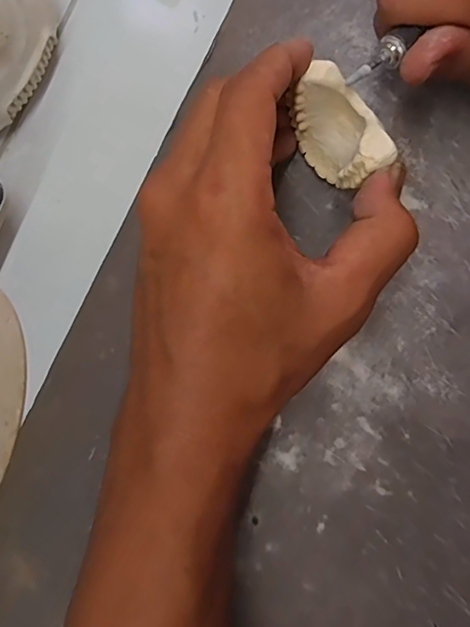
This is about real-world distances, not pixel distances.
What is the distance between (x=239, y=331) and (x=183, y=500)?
6.1 cm

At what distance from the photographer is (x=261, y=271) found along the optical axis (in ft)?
0.559

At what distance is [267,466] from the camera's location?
24.6cm

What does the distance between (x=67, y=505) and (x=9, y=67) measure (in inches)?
8.08

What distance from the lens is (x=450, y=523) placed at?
0.820 ft

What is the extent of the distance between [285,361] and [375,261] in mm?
48

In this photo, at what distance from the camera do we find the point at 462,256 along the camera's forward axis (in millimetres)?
251

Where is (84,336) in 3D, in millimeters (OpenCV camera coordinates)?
(-73, 9, 244)

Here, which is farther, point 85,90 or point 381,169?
point 85,90

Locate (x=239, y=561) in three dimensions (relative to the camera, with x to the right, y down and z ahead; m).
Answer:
(0.001, 0.105, 0.244)

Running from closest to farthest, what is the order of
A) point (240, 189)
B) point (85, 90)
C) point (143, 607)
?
1. point (240, 189)
2. point (143, 607)
3. point (85, 90)

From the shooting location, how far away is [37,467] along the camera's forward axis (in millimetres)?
242

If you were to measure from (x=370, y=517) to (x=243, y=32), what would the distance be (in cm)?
24.2

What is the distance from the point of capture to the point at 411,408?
249mm

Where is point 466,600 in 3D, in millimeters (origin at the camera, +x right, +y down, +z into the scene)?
(98, 119, 250)

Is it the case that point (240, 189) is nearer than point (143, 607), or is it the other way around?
point (240, 189)

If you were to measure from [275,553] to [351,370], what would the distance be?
87mm

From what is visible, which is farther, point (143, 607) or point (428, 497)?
point (428, 497)

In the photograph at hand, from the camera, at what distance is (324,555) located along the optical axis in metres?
0.248

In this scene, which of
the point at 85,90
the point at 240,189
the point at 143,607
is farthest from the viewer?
the point at 85,90

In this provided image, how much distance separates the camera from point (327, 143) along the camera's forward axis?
0.773ft

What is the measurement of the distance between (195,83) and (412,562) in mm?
244

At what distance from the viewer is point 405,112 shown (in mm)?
250
